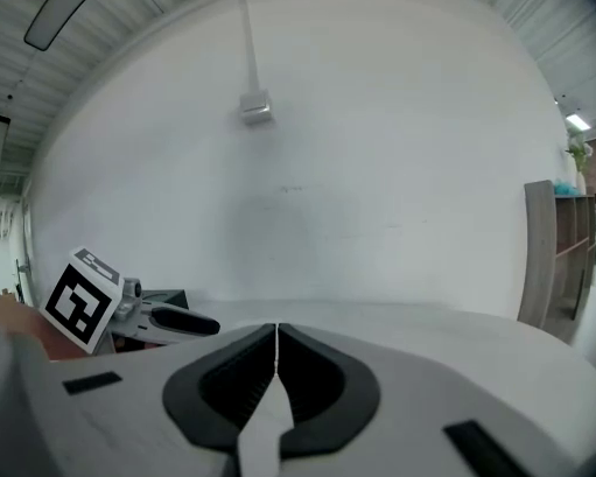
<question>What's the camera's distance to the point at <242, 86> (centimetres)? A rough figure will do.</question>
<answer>45 cm</answer>
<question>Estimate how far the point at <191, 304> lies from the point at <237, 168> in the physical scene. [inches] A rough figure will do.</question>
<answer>18 in</answer>
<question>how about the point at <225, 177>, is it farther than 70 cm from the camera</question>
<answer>no</answer>
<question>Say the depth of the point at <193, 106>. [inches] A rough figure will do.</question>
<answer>18 in</answer>
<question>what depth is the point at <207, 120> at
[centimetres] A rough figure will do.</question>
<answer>47 cm</answer>
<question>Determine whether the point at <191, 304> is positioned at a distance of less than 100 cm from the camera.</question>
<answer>yes</answer>
